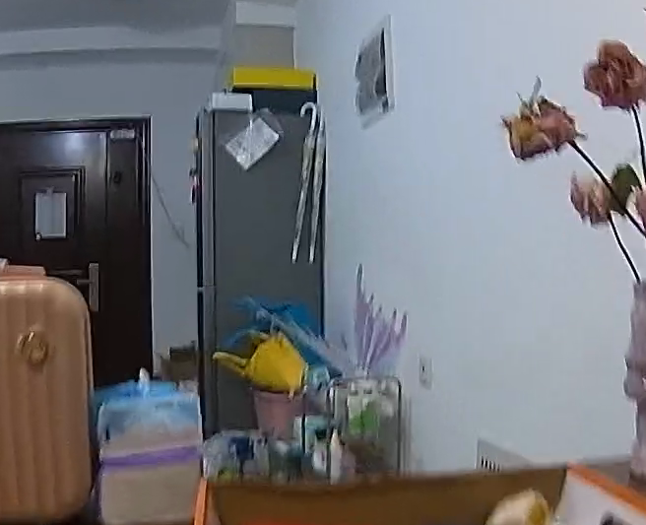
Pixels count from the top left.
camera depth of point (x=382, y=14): 256.6 centimeters.
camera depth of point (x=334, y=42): 323.3 centimeters.
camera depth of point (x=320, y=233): 342.1 centimeters.
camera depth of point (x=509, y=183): 172.0 centimeters.
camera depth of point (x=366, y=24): 275.1 centimeters.
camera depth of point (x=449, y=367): 203.6 centimeters.
